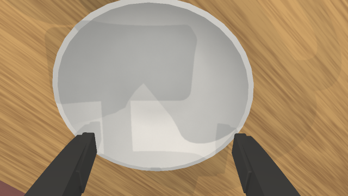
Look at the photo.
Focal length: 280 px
Prompt: Give the depth of the bowl at 153,83 relative to the camera. No need to be exact.
Response: 191 millimeters

Prompt: Which has more distance from the camera: the spot at 204,161 or the spot at 171,100?
Response: the spot at 204,161

Prompt: Along the viewing direction, how far away is the spot at 157,98? No need to be exact.
Response: 197 millimeters

